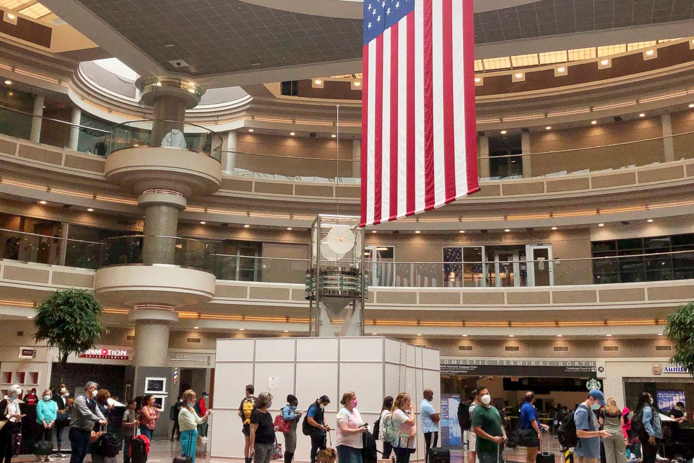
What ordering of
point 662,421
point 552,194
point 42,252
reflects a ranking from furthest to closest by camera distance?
point 552,194
point 42,252
point 662,421

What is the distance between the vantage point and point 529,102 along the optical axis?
1249 inches

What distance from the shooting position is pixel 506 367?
27.5m

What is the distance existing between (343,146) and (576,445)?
2476 cm

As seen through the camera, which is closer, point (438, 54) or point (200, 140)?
point (438, 54)

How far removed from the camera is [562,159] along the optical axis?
2979 cm

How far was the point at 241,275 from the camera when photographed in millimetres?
26455

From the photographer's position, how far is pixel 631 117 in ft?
102

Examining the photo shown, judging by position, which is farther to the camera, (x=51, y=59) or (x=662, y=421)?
(x=51, y=59)

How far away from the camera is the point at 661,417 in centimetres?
1722

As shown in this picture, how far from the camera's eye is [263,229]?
31008 millimetres

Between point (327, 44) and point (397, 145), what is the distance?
10513 mm

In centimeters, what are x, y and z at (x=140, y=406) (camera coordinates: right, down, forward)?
(-529, 449, 1897)

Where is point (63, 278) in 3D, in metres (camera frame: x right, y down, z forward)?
(-9.34, 1.54, 24.15)

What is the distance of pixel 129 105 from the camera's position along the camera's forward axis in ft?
104

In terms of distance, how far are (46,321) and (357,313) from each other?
8.88 meters

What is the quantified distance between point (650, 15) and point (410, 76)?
438 inches

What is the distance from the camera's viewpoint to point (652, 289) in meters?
25.1

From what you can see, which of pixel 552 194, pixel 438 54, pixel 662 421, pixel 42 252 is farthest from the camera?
pixel 552 194

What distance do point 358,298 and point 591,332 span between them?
41.0 ft

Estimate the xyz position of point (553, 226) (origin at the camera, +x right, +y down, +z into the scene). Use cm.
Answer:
(797, -22, 2920)

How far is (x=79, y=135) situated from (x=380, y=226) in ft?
40.5

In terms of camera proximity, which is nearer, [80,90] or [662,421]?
[662,421]
